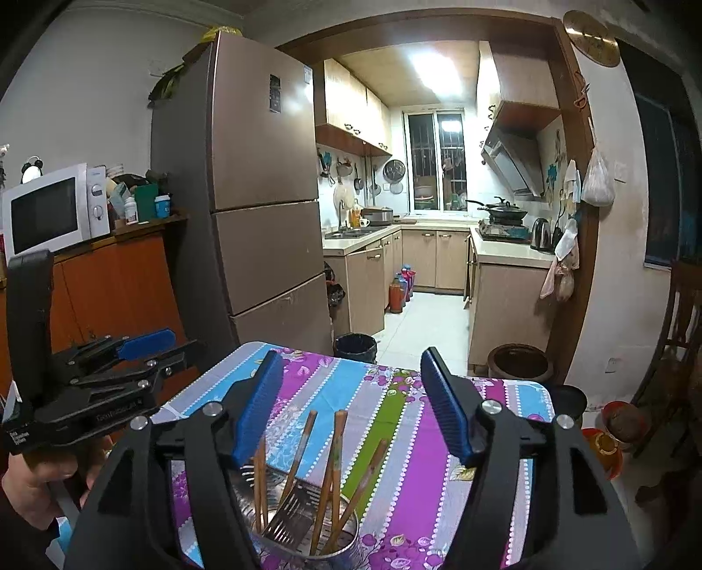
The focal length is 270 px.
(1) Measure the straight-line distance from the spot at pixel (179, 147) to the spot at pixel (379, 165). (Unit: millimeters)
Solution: 2781mm
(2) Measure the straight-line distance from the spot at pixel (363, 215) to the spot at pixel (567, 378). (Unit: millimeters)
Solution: 2473mm
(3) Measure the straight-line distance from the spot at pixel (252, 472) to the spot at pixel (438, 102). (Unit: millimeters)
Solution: 3576mm
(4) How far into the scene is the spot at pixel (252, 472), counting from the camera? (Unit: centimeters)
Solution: 22.2cm
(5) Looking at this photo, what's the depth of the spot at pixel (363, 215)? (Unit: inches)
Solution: 113.3in
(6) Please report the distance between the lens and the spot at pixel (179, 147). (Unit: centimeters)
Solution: 75.5cm
